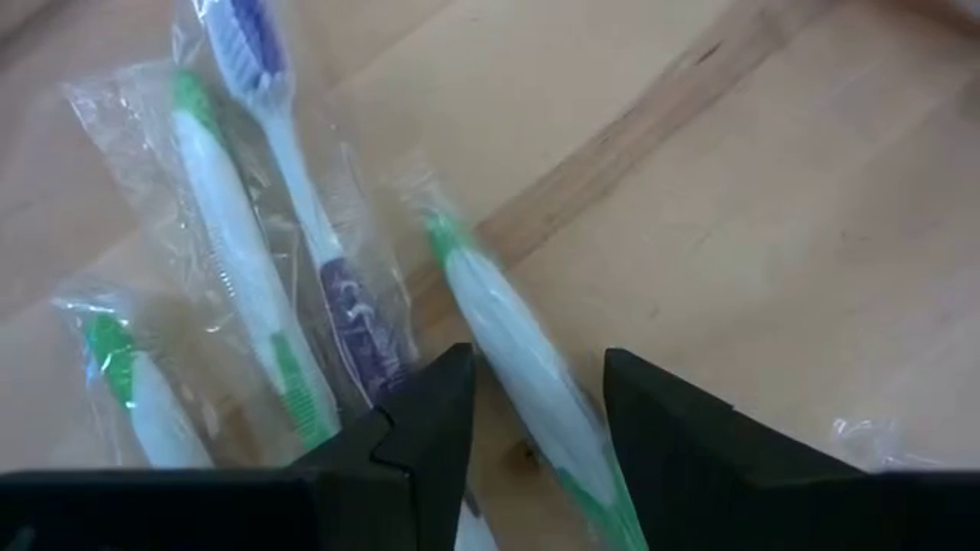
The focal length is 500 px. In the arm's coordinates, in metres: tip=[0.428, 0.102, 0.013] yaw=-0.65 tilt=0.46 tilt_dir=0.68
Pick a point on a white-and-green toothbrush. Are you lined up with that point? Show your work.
White-and-green toothbrush: pixel (506, 329)
Spot straight below the gripper: (540, 366)
Gap right in the image ≈ -0.009 m
Gap up in the image ≈ 0.008 m
Image right, in the arm's axes = (cos(yaw), sin(yaw)) = (cos(-0.65), sin(-0.65)) = (0.796, -0.605)
Image up, in the arm's axes = (-sin(yaw), cos(yaw)) = (0.605, 0.796)
Move = gap right × image right + gap up × image up = -0.009 × (0.796, -0.605) + 0.008 × (0.605, 0.796) = (-0.002, 0.012) m
New position = tip + move = (0.428, 0.102) + (-0.002, 0.012) = (0.426, 0.114) m
Length of the move = √((-0.002)² + 0.012²) = 0.012 m
Lined up (within 0.02 m)? 0.012 < 0.02, so yes
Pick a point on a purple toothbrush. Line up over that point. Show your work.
Purple toothbrush: pixel (307, 185)
Spot straight below the gripper: (540, 366)
Gap right in the image ≈ -0.050 m
Gap up in the image ≈ 0.037 m
Image right, in the arm's axes = (cos(yaw), sin(yaw)) = (cos(-0.65), sin(-0.65)) = (0.796, -0.605)
Image up, in the arm's axes = (-sin(yaw), cos(yaw)) = (0.605, 0.796)
Move = gap right × image right + gap up × image up = -0.050 × (0.796, -0.605) + 0.037 × (0.605, 0.796) = (-0.017, 0.060) m
New position = tip + move = (0.428, 0.102) + (-0.017, 0.060) = (0.411, 0.162) m
Length of the move = √((-0.017)² + 0.060²) = 0.062 m
Lined up before moving (within 0.02 m)? 0.062 ≥ 0.02, so no
